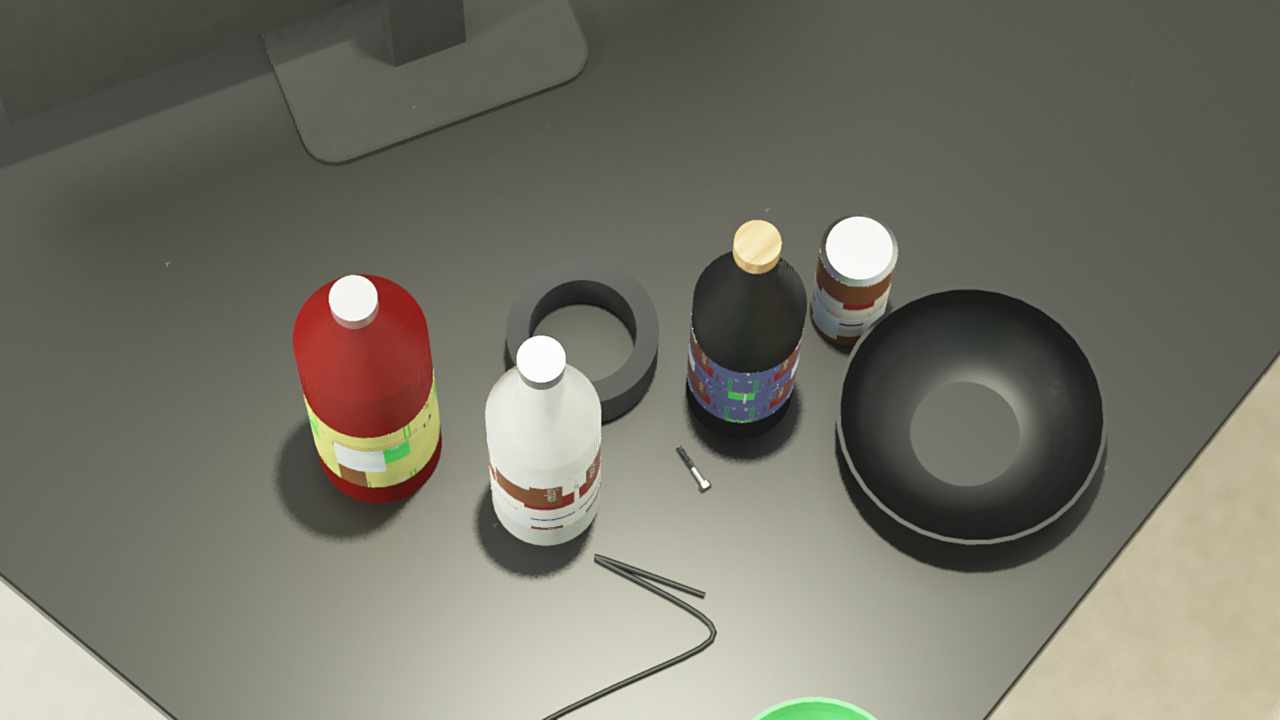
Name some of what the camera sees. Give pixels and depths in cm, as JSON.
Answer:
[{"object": "bottle", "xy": [745, 336], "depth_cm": 240.8}]

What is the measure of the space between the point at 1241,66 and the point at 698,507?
524mm

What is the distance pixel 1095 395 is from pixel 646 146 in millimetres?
376

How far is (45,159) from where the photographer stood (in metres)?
2.66

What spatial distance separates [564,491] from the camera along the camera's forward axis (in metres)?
2.45

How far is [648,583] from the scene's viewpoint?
100.83 inches

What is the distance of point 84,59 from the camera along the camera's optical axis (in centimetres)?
252.5

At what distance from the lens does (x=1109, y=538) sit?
2580mm

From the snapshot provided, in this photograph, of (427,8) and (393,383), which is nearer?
(393,383)

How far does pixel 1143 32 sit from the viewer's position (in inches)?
106.39

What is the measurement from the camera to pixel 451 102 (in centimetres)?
266.6

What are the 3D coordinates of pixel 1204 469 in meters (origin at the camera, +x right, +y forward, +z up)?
(0.546, 3.552, -0.106)

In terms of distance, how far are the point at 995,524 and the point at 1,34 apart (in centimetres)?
75.9

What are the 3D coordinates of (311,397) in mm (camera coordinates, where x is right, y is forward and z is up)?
(-215, 2401, -25)

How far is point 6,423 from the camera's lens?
8.516 ft

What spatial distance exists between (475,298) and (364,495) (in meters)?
0.17

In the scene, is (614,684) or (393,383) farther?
(614,684)
